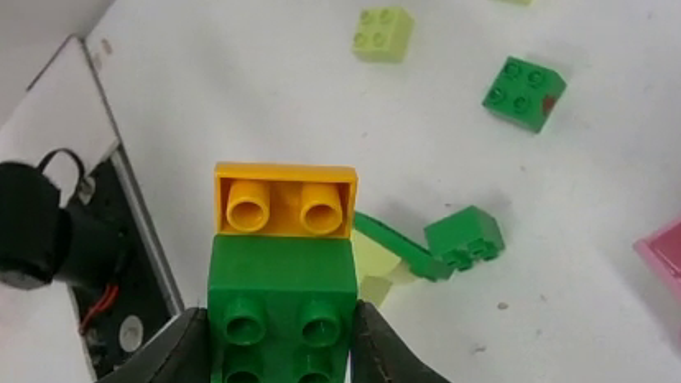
If the picture were gradually cropped from its right side, which of the green brick seen at (523, 92) or the dark green lego seen at (280, 323) would survive longer? Return JSON.
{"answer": "the dark green lego"}

If depth keying removed only the more distant of the dark green lego seen at (280, 323) and the green brick seen at (523, 92), would the green brick seen at (523, 92) stay in the picture? Return JSON.
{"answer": "no"}

If a wiper moved rightward across the whole photo, which would it pass later, the dark green lego seen at (280, 323) or the green brick seen at (523, 92)? Return JSON.
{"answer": "the green brick"}

If this photo were rotated 180 degrees, which would then sit nearer the top edge, the dark green lego seen at (280, 323) or the green brick seen at (523, 92)? Return JSON.
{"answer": "the dark green lego"}

